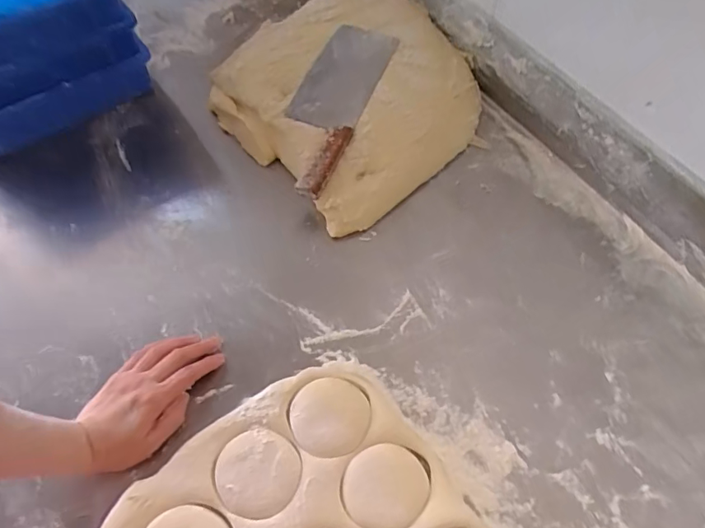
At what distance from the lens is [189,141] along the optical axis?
2.366ft

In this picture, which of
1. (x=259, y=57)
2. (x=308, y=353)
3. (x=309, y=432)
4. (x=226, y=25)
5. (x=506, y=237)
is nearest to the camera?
(x=309, y=432)

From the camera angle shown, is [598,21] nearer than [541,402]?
No

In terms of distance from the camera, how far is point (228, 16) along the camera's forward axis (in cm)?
82.2

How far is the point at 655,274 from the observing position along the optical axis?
60.0 cm

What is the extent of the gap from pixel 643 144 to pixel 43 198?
77.6 cm

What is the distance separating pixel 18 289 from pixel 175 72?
405mm

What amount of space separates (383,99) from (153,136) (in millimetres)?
343

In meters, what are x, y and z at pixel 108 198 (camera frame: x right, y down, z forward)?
(-0.323, -0.088, 0.659)

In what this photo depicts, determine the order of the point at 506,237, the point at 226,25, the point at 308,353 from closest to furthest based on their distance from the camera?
the point at 308,353, the point at 506,237, the point at 226,25

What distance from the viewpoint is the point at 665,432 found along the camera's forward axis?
1.643ft

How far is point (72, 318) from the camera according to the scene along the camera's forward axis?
56.8 cm

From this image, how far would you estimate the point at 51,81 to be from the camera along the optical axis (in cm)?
66.0

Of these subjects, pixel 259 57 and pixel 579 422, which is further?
pixel 259 57

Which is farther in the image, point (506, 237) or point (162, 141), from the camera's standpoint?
point (162, 141)

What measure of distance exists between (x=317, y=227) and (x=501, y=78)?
0.362 meters

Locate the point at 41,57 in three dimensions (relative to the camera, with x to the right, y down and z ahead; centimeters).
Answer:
(-38.3, -25.5, 61.2)

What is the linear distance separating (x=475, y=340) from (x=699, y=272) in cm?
28.7

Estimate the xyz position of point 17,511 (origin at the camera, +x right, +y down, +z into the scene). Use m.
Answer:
(-0.313, 0.231, 0.475)

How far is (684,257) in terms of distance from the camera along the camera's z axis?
58.9 centimetres

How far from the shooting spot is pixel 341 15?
761 millimetres

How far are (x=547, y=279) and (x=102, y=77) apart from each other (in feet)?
2.235

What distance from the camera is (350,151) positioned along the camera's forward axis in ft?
2.105
